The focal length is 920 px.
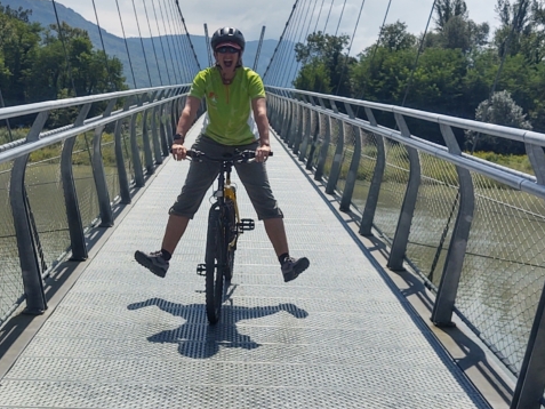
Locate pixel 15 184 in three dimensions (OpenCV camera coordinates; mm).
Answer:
(-1218, -95, 4347)

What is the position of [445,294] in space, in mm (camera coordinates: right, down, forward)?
(852, 443, 4607)

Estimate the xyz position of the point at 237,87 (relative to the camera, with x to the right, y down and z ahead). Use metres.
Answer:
(-0.18, -0.60, 4.74)

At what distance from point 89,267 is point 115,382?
2225mm

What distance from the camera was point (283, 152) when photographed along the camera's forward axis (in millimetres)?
17462

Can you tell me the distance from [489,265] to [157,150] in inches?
348

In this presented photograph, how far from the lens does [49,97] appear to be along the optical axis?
5050cm

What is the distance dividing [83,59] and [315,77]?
1632 centimetres

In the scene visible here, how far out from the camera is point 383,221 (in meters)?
7.37

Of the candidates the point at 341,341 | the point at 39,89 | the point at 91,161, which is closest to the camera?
the point at 341,341

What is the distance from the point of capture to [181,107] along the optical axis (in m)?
23.6

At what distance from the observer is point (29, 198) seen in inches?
189

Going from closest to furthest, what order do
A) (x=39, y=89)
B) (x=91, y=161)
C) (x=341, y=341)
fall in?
(x=341, y=341)
(x=91, y=161)
(x=39, y=89)

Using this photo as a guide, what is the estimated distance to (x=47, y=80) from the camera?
184 ft

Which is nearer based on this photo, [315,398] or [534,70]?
[315,398]

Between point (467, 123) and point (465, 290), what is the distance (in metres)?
1.41

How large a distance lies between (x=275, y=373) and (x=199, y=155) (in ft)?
4.72

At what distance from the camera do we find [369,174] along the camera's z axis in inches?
319

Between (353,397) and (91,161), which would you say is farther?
(91,161)

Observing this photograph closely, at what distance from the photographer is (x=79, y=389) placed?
354cm

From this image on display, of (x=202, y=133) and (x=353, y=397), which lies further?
(x=202, y=133)

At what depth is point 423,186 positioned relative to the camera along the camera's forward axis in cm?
592

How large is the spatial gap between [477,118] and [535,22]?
27.2 metres
